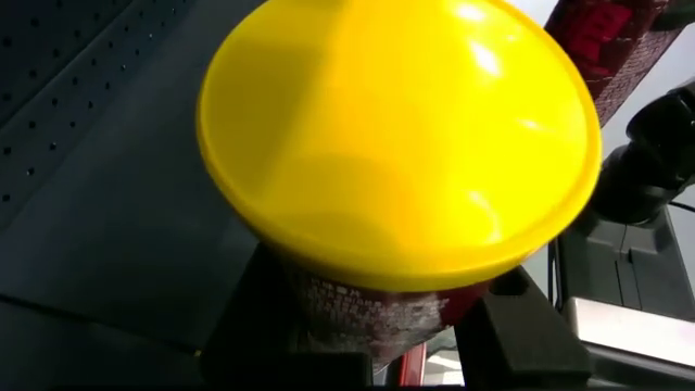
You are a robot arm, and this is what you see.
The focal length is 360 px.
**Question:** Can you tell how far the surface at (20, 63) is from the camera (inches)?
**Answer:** Looks like 10.0 inches.

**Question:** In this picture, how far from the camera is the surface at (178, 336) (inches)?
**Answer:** It's roughly 9.1 inches from the lens.

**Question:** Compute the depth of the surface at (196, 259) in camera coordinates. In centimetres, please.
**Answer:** The depth is 25.9 centimetres.

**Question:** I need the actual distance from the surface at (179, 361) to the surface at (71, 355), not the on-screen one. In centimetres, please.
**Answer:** Close to 6.4 centimetres.

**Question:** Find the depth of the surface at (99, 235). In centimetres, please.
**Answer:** I'd estimate 26.0 centimetres.

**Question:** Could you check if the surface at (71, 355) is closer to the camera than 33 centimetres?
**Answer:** Yes

